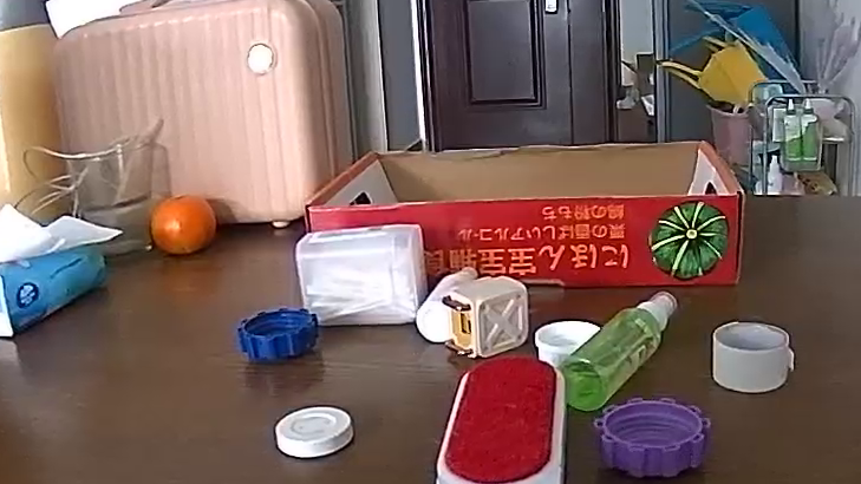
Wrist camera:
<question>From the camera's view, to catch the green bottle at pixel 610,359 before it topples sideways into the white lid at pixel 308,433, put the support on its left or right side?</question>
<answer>left</answer>
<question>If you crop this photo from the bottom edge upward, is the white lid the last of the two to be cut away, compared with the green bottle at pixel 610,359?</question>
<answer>no</answer>
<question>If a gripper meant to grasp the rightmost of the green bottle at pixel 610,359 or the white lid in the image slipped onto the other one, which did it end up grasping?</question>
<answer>the white lid</answer>
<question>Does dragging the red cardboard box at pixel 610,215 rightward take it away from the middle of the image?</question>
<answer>yes</answer>
